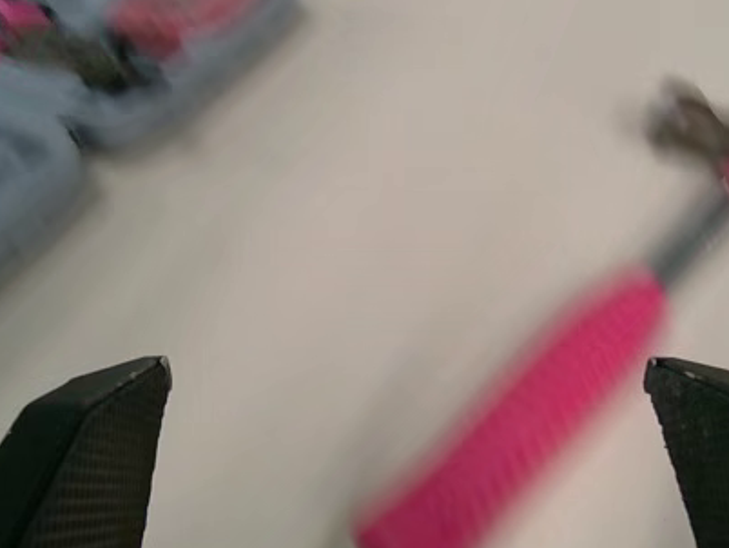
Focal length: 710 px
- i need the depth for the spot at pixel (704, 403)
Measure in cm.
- 8.7 centimetres
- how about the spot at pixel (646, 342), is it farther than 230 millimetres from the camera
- No
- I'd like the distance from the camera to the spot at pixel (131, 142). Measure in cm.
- 25.1 centimetres
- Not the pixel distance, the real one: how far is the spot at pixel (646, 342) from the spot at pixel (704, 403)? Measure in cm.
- 8.3 centimetres
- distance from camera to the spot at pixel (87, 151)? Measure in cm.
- 25.0 centimetres
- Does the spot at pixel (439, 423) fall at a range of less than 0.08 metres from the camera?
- No
